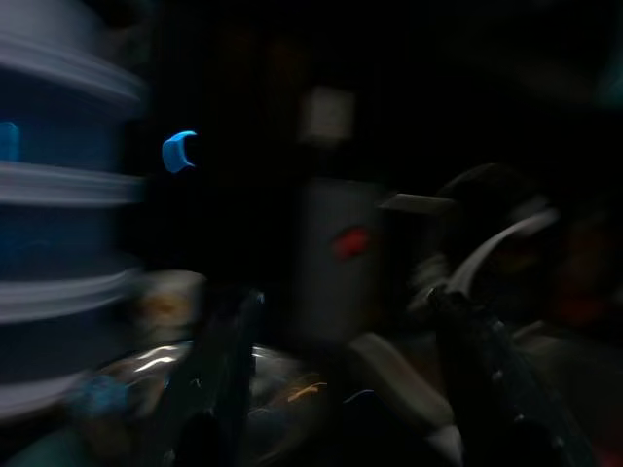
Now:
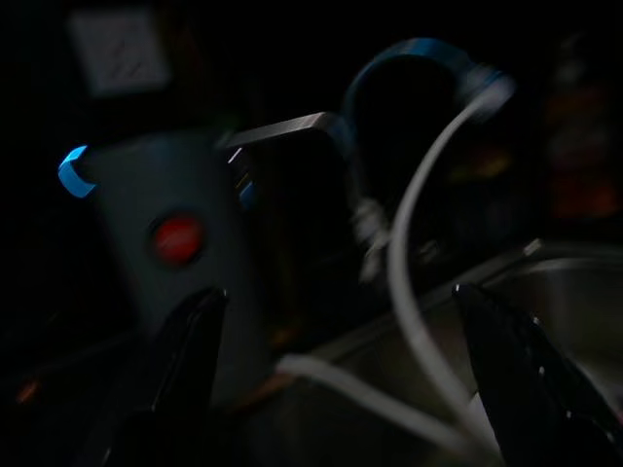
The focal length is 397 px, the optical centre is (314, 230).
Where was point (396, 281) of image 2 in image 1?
hidden
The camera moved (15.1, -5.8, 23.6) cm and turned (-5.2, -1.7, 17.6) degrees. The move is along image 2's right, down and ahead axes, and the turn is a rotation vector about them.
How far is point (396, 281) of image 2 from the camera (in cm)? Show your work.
Same point in image 1: hidden, so can't triangulate
Estimated depth ≈ 35.6 cm
